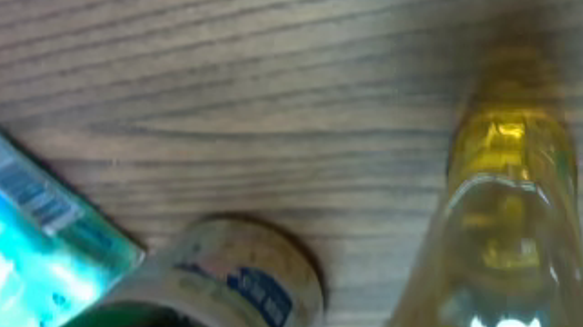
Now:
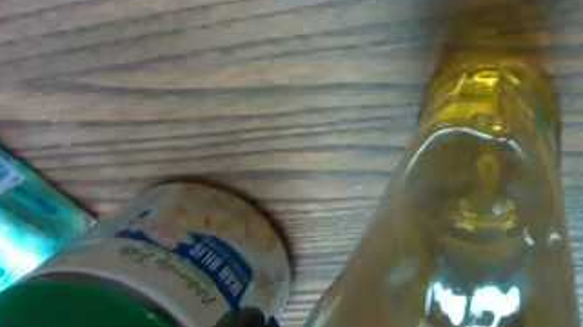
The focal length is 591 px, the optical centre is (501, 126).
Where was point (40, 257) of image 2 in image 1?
[97, 286]
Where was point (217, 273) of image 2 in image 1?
[262, 304]
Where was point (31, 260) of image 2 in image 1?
[89, 289]
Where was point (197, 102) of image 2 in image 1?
[244, 145]
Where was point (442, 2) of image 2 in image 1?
[470, 58]
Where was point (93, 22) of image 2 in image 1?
[154, 72]
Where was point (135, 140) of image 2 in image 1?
[185, 179]
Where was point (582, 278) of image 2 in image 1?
out of view
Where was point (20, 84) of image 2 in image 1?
[85, 127]
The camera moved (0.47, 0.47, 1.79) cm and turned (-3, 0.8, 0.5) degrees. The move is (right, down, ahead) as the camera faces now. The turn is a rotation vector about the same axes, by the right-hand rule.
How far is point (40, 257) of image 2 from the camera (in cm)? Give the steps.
Match in image 1: (97, 286)
Lens distortion: too large to triangulate
Depth by eye ≈ 19.3 cm
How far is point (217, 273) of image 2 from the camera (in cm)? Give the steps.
Match in image 1: (262, 304)
Lens distortion: small
Corrected for the turn = (262, 304) rotated by (3, -0.8, -0.5) degrees = (257, 274)
Shift in x = 257 - 217 = 40 px
Pixels from centre = 257 - 501 = -244 px
Depth = (focal length · move right - pixels from centre · move ahead) / shift = (591 · 0.47 - (-244) · 1.79) / 40 = (277.77 - (-436.76)) / 40 = 714.53 / 40 = 17.9 cm
